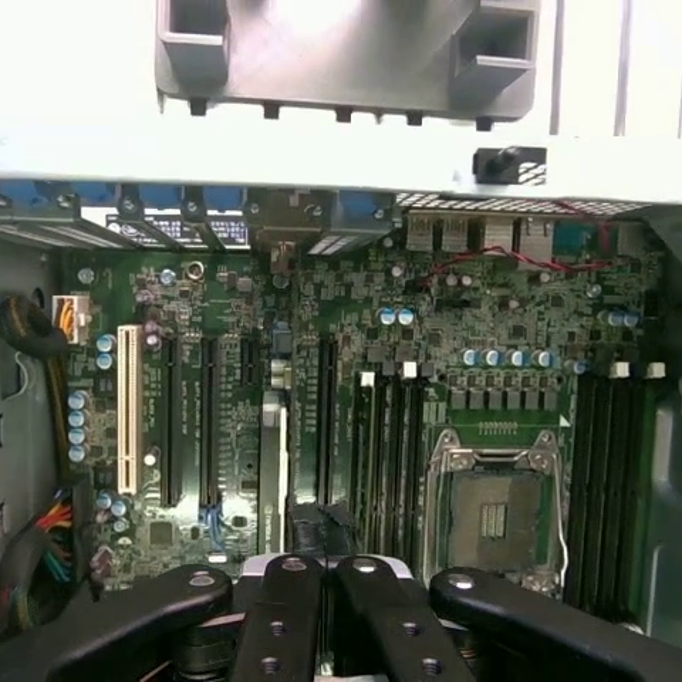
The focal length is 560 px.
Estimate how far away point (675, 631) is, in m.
0.30
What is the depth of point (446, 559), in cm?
30.9
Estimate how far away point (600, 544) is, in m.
0.31
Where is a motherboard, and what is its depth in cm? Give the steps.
Pixel: (390, 382)
Opposite edges: (69, 399), (580, 404)
Apparent size = √((580 − 69)² + (404 − 399)²) = 511 px
True size ≈ 27.4 cm
Distance from the camera = focal length × true size / apparent size = 560 × 27.4 / 511 = 30.0 cm
